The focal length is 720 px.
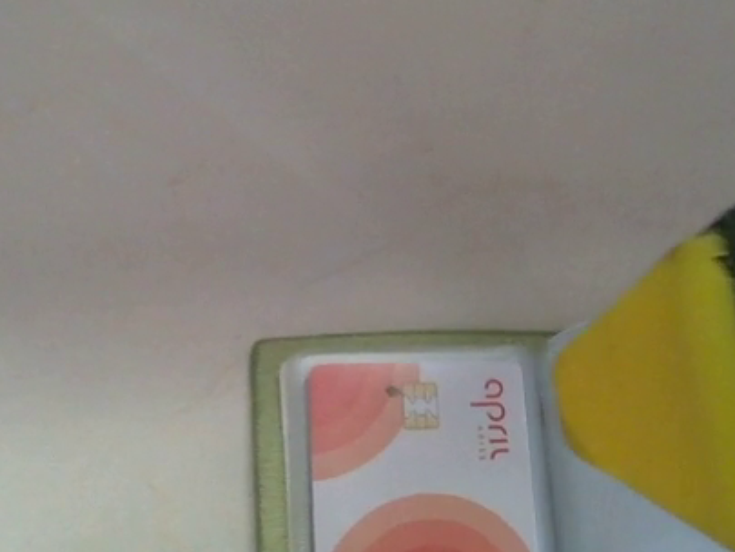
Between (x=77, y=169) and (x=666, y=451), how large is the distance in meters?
0.161

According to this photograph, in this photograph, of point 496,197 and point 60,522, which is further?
point 496,197

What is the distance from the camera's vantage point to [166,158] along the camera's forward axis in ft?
0.632

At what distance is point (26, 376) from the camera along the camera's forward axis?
17.0cm

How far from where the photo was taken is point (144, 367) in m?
0.176

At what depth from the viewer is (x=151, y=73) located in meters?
0.199

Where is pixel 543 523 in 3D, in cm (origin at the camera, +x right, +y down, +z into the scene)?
(4.3, 6.1, 17.2)

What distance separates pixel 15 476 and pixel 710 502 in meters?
0.151

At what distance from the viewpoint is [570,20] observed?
231mm

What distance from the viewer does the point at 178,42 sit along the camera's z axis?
20.3 cm

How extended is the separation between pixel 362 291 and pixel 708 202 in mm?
113

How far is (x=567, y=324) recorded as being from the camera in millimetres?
201

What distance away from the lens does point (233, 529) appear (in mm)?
168

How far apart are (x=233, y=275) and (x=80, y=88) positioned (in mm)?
66

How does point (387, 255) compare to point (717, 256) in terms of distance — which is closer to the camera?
point (717, 256)

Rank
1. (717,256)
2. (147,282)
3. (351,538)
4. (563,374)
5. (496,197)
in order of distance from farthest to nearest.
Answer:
1. (496,197)
2. (147,282)
3. (351,538)
4. (563,374)
5. (717,256)

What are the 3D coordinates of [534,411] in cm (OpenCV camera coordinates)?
(4.2, 3.5, 18.0)

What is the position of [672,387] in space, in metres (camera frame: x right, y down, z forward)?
(0.032, 0.012, 0.075)

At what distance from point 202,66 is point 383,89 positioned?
0.052 m

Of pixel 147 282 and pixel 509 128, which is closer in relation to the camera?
pixel 147 282

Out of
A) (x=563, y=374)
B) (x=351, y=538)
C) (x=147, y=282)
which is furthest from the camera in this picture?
(x=147, y=282)

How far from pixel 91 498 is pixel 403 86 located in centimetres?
14.0

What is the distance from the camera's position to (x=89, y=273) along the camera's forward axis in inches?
7.09
